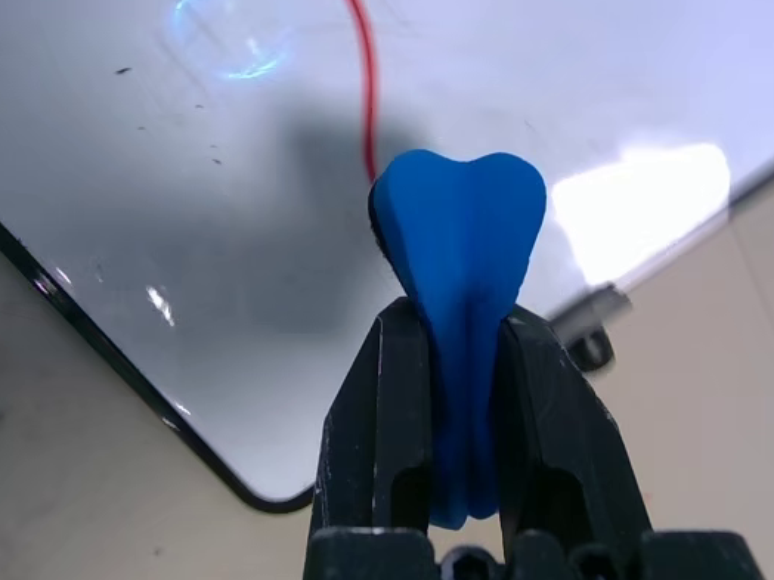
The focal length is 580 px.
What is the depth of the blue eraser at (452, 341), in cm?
10.7
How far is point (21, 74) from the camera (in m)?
0.142
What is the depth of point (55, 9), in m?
0.140
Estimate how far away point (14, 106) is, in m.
0.143
